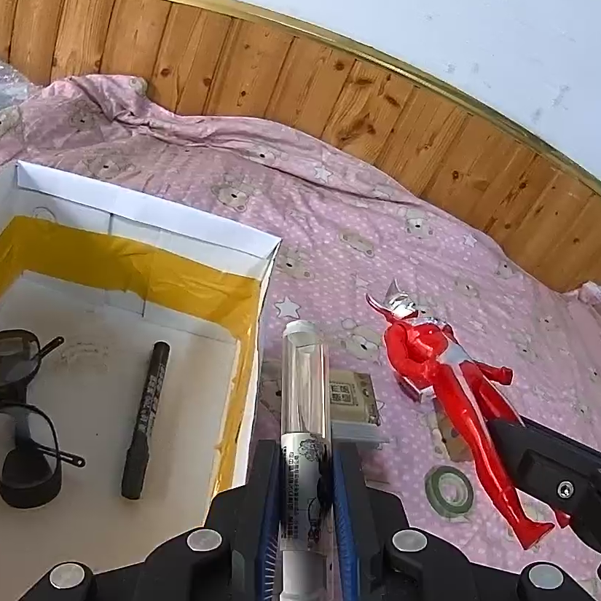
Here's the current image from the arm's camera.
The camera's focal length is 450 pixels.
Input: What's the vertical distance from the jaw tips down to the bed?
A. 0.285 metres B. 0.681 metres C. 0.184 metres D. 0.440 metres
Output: C.
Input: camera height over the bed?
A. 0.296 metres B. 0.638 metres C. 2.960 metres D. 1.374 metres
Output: A.
